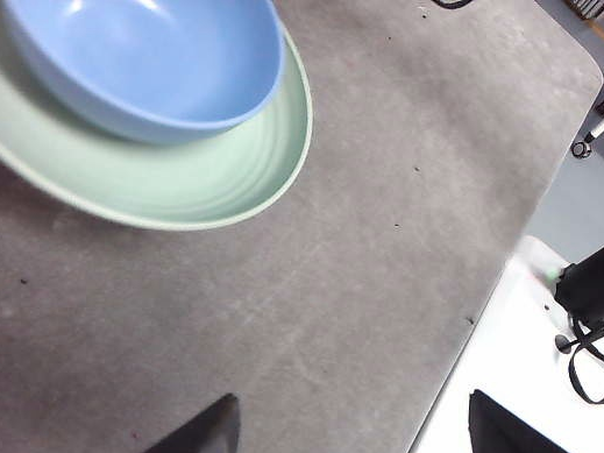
Tell me whether the green plate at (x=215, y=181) is left or right of the end effector. Answer: left
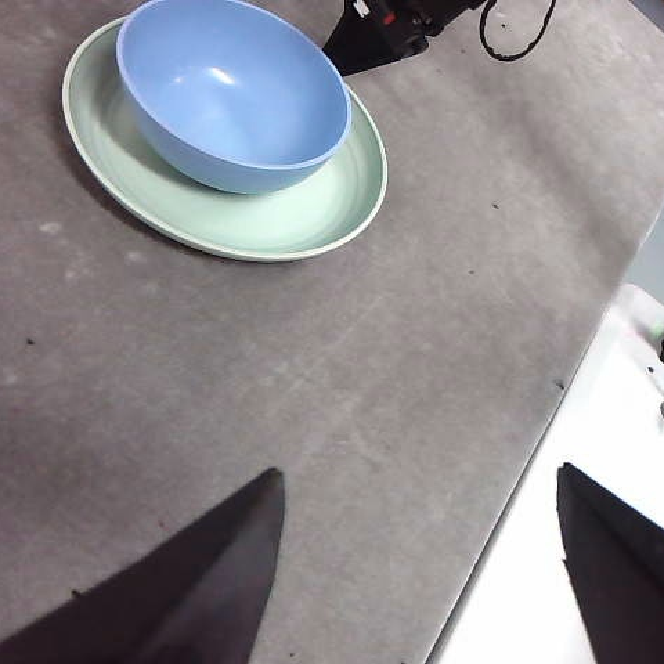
Tell me whether the blue bowl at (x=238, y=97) is left or right of the end effector. Answer: left
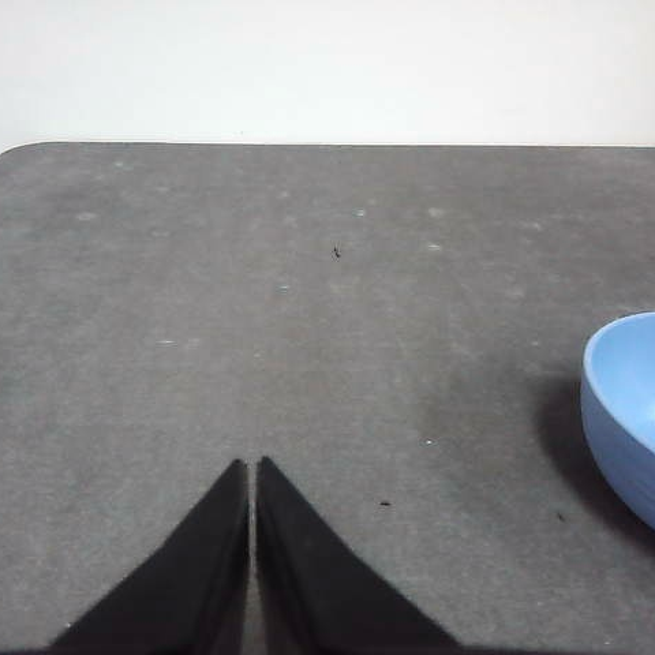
Tell me whether the blue bowl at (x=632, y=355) is left or right of the end effector. Answer: right
